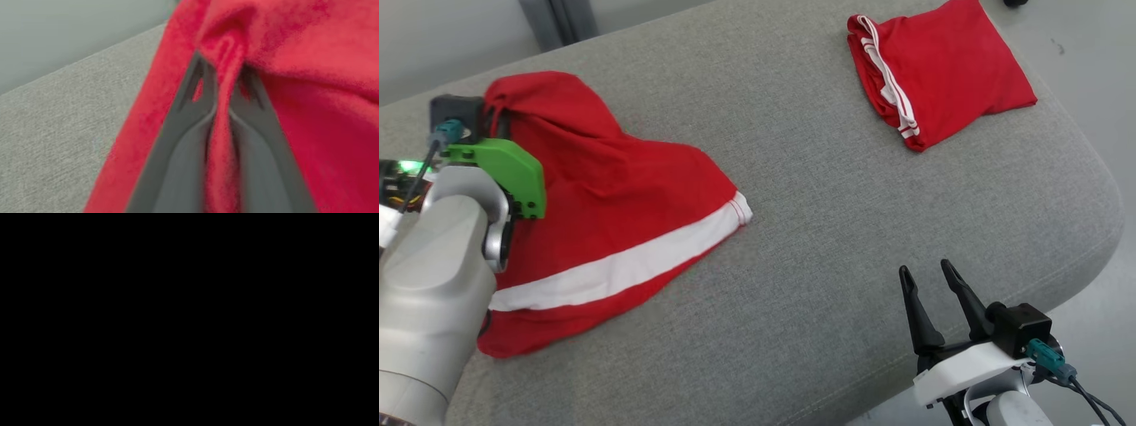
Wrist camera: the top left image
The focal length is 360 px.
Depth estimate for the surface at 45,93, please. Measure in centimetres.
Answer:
About 26.1 centimetres
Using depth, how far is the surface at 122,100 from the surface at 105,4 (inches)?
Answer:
About 13.5 inches
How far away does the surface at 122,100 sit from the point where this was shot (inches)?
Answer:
About 9.4 inches
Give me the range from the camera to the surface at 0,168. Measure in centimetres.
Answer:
About 23.1 centimetres
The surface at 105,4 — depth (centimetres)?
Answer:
About 53.5 centimetres
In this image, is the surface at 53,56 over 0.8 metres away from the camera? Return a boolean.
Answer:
False
